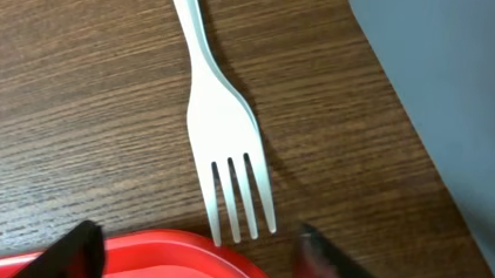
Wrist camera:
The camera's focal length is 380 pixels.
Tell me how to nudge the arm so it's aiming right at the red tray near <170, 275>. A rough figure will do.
9 millimeters left, 45 millimeters down
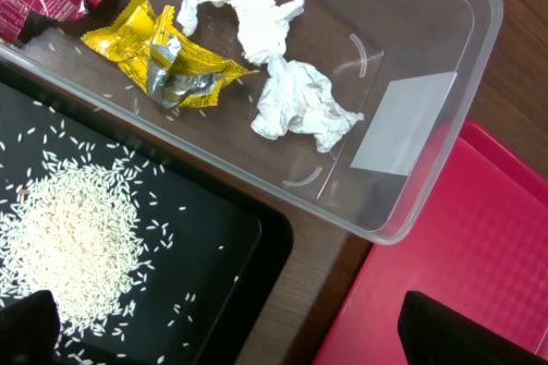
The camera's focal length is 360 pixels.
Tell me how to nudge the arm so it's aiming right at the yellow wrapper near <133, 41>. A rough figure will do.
68 millimeters left, 53 millimeters up
